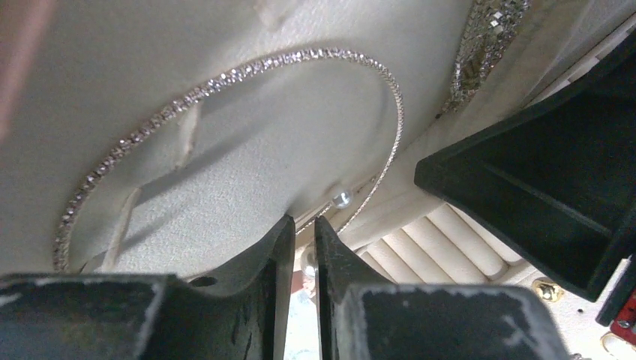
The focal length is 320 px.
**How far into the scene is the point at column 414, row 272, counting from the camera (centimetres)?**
Its depth is about 18.8 centimetres.

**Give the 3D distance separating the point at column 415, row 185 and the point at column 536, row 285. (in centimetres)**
It's about 7.9 centimetres.

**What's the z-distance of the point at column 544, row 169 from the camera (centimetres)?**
About 10.7 centimetres from the camera.

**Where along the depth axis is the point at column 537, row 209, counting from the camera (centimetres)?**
That's 11.1 centimetres.

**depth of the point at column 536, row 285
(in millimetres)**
160 millimetres.

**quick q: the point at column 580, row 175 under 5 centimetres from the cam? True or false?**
False

